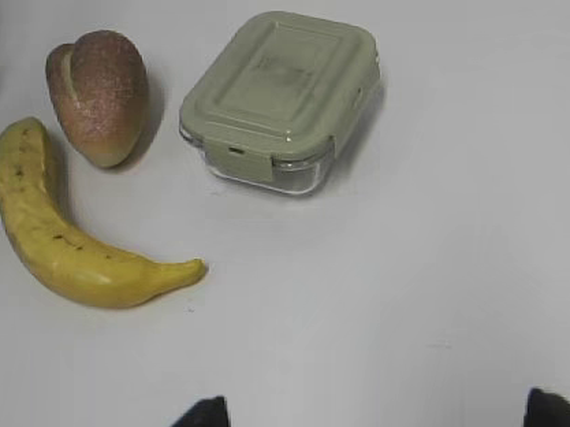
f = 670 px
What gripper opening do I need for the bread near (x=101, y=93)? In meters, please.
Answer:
Around 0.063 meters, I'd say.
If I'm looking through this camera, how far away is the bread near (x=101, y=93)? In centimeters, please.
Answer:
Looks like 44.1 centimeters.
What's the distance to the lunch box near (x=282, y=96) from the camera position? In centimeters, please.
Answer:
Looks like 43.1 centimeters.
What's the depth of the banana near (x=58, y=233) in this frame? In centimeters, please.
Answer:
Approximately 39.1 centimeters.
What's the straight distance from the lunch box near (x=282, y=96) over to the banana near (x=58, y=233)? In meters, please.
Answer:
Close to 0.159 meters.
